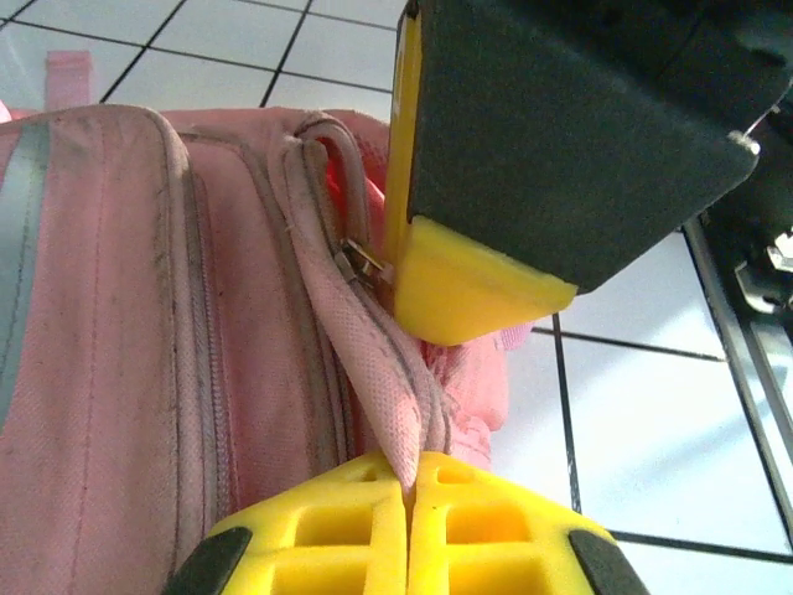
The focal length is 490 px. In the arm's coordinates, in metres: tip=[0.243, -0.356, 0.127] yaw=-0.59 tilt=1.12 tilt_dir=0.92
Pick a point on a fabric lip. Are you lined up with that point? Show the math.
Fabric lip: pixel (397, 409)
Spot straight below the gripper: (401, 478)
Error right in the image ≈ -0.003 m
Error up in the image ≈ 0.006 m
Image right, in the arm's axes = (cos(yaw), sin(yaw)) = (cos(-0.59), sin(-0.59)) = (0.831, -0.556)
Image up, in the arm's axes = (-sin(yaw), cos(yaw)) = (0.556, 0.831)
Move = error right * image right + error up * image up = -0.003 * (0.831, -0.556) + 0.006 * (0.556, 0.831) = (0.001, 0.007) m
New position = tip + move = (0.243, -0.356) + (0.001, 0.007) = (0.244, -0.349) m
Distance to move = sqrt(0.001^2 + 0.007^2) = 0.007 m
Lined up (within 0.02 m)? 0.007 < 0.02, so yes
